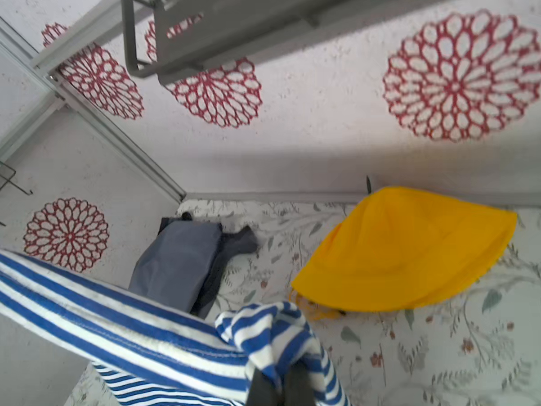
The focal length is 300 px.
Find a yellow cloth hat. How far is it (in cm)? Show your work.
Location: (417, 243)
Endpoints: (393, 310), (416, 190)
Span in the image = √((416 − 393)² + (310 − 190)²) = 122 px
Actual span ≈ 17.9 cm
Depth = focal length × actual span / span in the image = 300 × 17.9 / 122 = 44.0 cm
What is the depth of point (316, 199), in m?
0.617
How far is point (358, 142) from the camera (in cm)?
49.8
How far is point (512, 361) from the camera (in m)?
0.331
